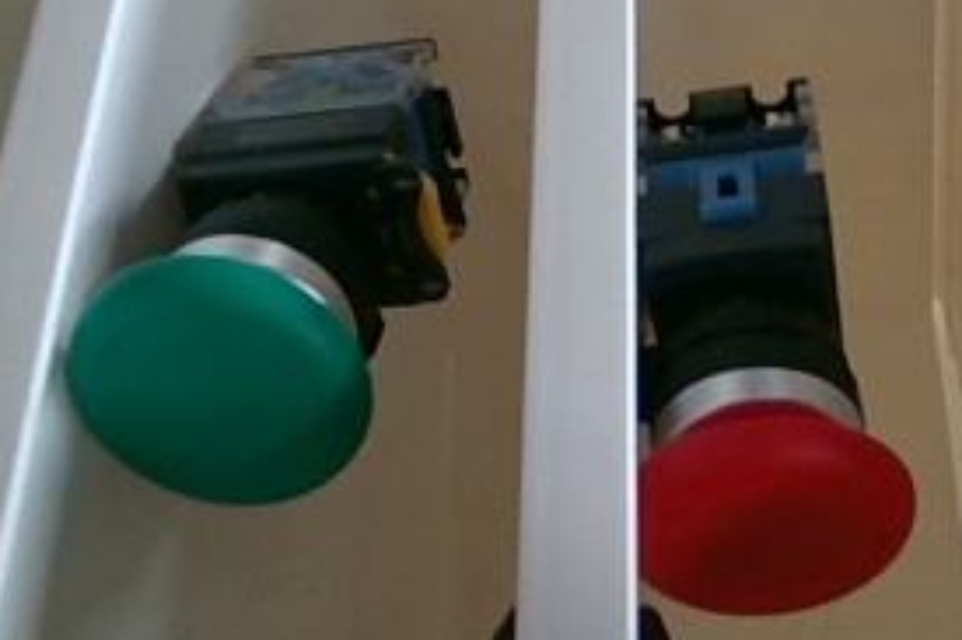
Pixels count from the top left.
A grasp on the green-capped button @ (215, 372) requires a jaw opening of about 3.6 cm.
